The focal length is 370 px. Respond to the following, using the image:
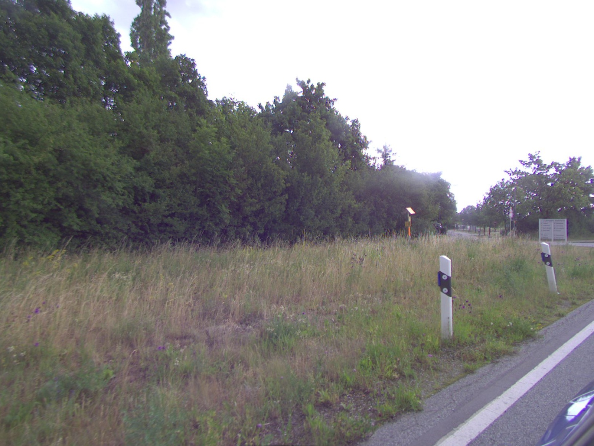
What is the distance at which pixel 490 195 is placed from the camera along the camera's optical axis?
167 ft

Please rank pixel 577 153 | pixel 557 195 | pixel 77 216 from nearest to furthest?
pixel 77 216 < pixel 557 195 < pixel 577 153

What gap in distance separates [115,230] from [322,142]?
29.5 feet

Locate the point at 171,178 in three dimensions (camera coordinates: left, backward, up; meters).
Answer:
(4.48, -12.99, 1.52)

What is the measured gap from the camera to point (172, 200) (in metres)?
12.9

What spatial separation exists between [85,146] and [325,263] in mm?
7349

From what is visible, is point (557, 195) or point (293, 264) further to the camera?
point (557, 195)

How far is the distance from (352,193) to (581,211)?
42.6 meters

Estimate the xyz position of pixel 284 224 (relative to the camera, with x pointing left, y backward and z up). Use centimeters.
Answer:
(58, -1622, -6)

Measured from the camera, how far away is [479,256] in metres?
12.8

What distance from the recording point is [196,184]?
14.1 metres

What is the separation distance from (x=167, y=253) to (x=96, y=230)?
2.41m

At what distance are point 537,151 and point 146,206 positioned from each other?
4565cm

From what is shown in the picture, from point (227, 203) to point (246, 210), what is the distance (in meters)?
0.96

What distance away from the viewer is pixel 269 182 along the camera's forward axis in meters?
17.7

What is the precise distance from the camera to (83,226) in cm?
1087

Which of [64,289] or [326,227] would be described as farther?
[326,227]

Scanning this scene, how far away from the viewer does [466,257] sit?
12.9 m

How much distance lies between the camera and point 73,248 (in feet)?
35.8

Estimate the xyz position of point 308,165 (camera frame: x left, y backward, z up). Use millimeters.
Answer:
(-501, -16591, 2471)

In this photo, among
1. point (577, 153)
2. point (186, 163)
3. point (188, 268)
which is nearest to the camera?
point (188, 268)

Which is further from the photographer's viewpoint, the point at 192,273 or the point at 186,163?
the point at 186,163

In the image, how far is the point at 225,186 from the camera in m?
13.8
